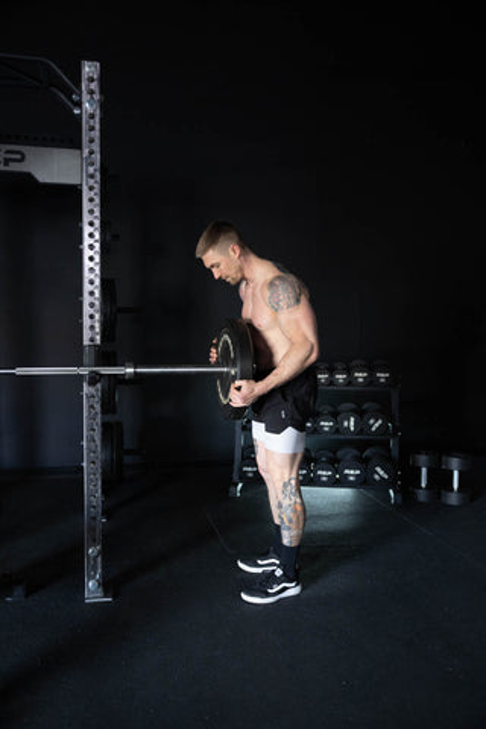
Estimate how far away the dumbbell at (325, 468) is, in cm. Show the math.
Edges: (324, 450), (324, 486)
Physical size ≈ 22.0 cm
Size in pixels = 486 - 450 = 36 px
Focal length ≈ 550 px
Distance from the camera = focal length * physical size / size in pixels = 550 * 22.0 / 36 = 336.1 cm
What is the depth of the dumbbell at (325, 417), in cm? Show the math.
Edges: (325, 405), (325, 433)
Physical size ≈ 17.3 cm
Size in pixels = 433 - 405 = 28 px
Distance from the camera = focal length * physical size / size in pixels = 550 * 17.3 / 28 = 339.8 cm
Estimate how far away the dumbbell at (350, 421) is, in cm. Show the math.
Edges: (349, 403), (349, 435)
Physical size ≈ 19.6 cm
Size in pixels = 435 - 403 = 32 px
Distance from the camera = focal length * physical size / size in pixels = 550 * 19.6 / 32 = 336.9 cm
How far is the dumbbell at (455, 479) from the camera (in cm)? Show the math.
Edges: (455, 453), (455, 506)
Physical size ≈ 32.4 cm
Size in pixels = 506 - 453 = 53 px
Distance from the camera = focal length * physical size / size in pixels = 550 * 32.4 / 53 = 336.2 cm
